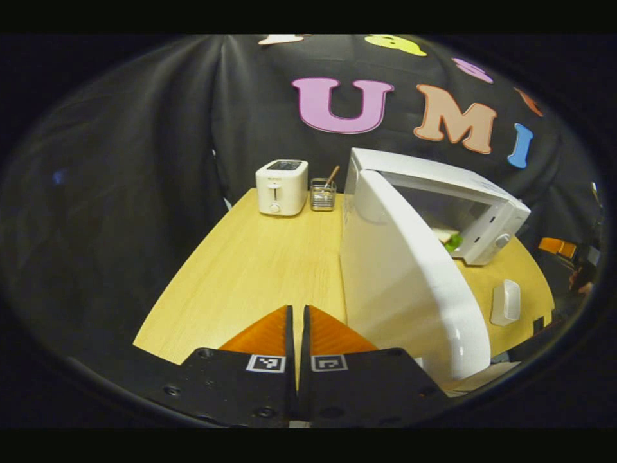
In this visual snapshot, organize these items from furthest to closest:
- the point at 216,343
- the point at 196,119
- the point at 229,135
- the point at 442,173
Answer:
the point at 229,135
the point at 196,119
the point at 442,173
the point at 216,343

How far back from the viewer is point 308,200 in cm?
71.3

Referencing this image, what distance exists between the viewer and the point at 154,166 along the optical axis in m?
0.42

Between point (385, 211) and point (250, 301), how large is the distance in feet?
0.92

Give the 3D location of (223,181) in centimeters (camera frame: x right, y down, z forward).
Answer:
(-33.7, -23.2, 75.0)

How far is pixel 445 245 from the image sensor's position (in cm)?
38.0

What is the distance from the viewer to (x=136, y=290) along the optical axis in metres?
0.41

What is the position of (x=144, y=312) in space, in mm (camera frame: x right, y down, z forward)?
(-508, 286, 440)

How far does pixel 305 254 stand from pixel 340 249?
80mm

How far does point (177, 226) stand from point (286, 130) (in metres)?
0.52

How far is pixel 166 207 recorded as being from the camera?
1.670 ft

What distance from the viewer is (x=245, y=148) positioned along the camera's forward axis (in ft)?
2.18

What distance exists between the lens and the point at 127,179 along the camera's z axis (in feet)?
1.14

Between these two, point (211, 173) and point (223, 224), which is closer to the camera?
point (223, 224)

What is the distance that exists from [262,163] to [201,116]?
306mm

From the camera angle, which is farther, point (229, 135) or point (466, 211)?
point (229, 135)

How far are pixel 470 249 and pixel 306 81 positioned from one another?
72.2cm

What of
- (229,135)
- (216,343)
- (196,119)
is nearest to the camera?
(216,343)

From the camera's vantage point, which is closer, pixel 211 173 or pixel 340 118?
pixel 340 118

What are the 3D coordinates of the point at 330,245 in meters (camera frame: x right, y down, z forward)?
(0.053, 0.038, 0.495)

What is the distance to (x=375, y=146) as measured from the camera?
60.7 cm

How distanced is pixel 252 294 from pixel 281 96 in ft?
2.19

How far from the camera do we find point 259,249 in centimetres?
46.5
